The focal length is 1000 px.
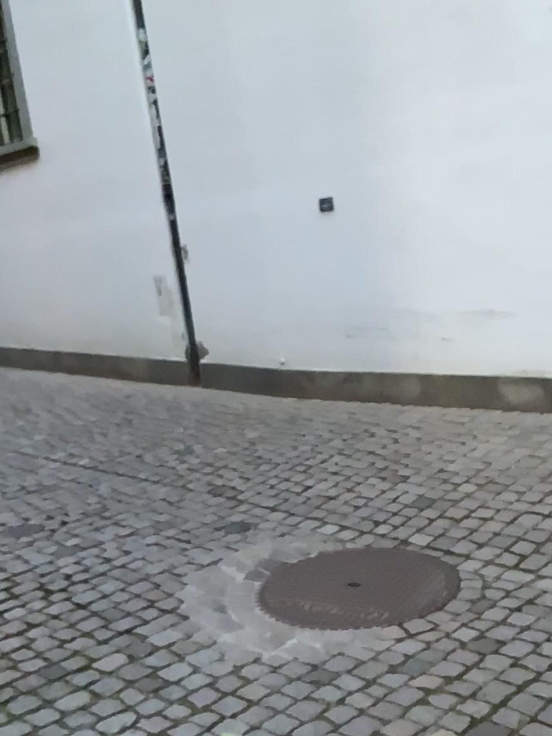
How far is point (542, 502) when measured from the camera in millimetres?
4066

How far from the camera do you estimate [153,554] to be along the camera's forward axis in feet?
13.3

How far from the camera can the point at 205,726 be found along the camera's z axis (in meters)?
2.70

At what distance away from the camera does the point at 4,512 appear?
15.8 feet

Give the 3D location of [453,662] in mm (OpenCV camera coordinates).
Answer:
(516, 854, 2905)

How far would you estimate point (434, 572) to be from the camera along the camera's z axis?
3.60 metres

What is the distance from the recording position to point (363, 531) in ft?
13.4

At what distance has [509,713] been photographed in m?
2.58

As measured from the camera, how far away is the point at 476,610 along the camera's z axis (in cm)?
324

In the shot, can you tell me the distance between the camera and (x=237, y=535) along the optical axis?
165 inches
